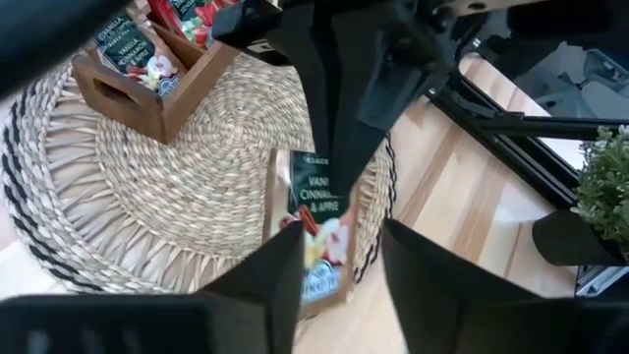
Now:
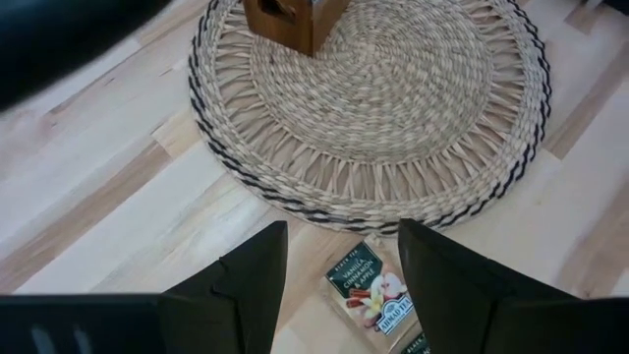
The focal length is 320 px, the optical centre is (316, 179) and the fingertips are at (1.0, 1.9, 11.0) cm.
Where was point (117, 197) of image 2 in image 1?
out of view
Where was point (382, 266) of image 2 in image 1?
out of view
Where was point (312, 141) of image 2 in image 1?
[171, 236]
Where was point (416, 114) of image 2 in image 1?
[282, 201]
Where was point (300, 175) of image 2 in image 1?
[156, 278]
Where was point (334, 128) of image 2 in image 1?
[198, 220]
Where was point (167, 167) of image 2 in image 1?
out of view
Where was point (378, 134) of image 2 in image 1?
[245, 224]
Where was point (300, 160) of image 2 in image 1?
[156, 260]
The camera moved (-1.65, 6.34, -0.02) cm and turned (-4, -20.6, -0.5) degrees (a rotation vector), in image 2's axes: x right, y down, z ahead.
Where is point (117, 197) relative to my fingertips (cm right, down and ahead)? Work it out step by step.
Same point in image 1: out of view, so can't triangulate
Depth: about 28.3 cm
Right of the camera: about -17.8 cm
Down from the camera: about 1.5 cm
Offset = (right, down, depth) - fingertips = (-17.8, 1.5, 28.3) - (1.0, 1.9, 11.0) = (-18.8, -0.4, 17.3) cm
Between the fingers? no
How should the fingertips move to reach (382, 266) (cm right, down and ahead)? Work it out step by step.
Same point in image 1: out of view, so can't triangulate
Depth: about 26.3 cm
Right of the camera = (x - centre x) * depth / focal length = (382 - 316) * 26.3 / 320 = 5.4 cm
Down from the camera = (y - centre y) * depth / focal length = (266 - 179) * 26.3 / 320 = 7.2 cm
Offset = (right, down, depth) - fingertips = (5.4, 7.2, 26.3) - (1.0, 1.9, 11.0) = (4.4, 5.3, 15.3) cm
Between the fingers? no
